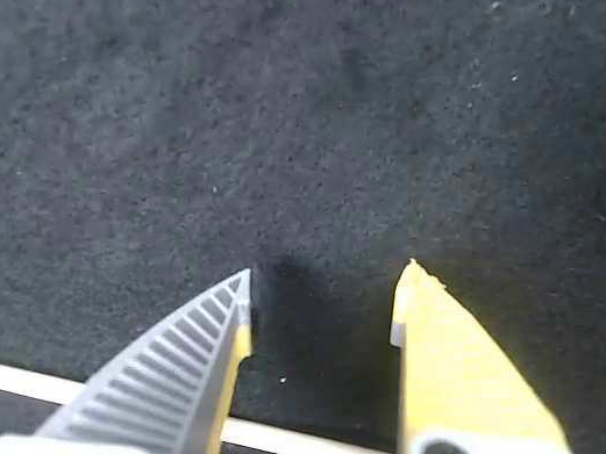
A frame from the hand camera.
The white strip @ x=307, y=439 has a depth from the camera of 144 mm.
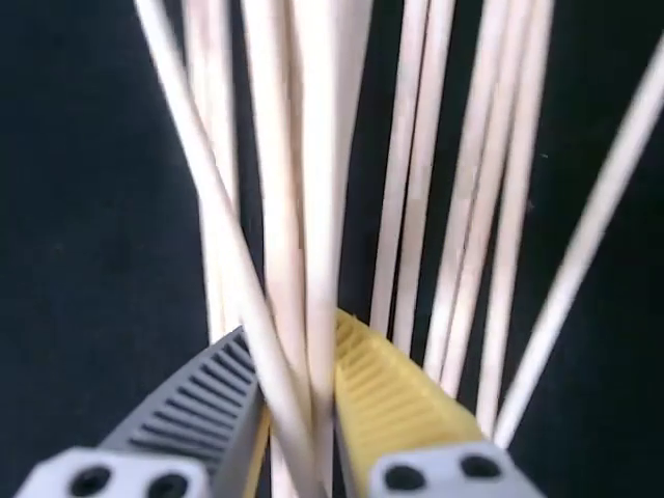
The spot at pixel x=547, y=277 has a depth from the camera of 136 mm.
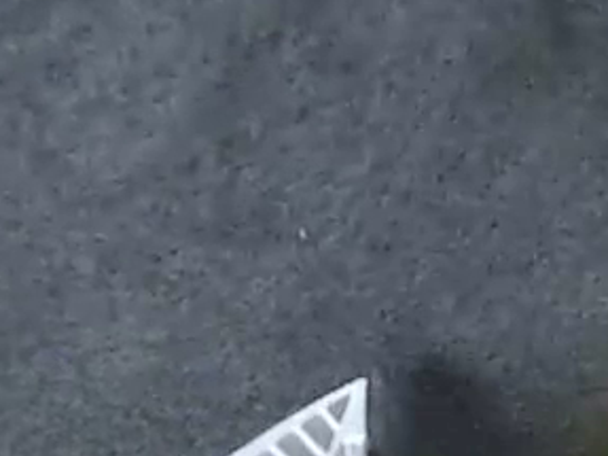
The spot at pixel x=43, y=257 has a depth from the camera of 138 mm.
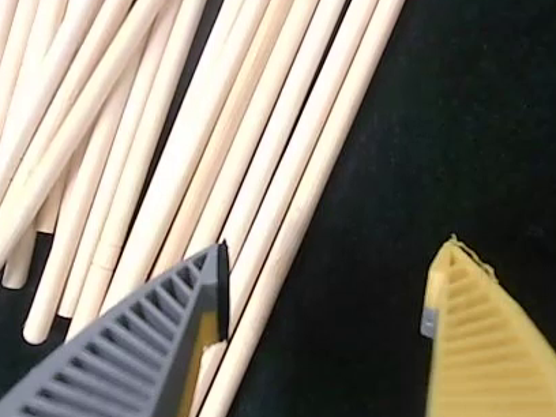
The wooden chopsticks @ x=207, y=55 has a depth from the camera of 156 mm.
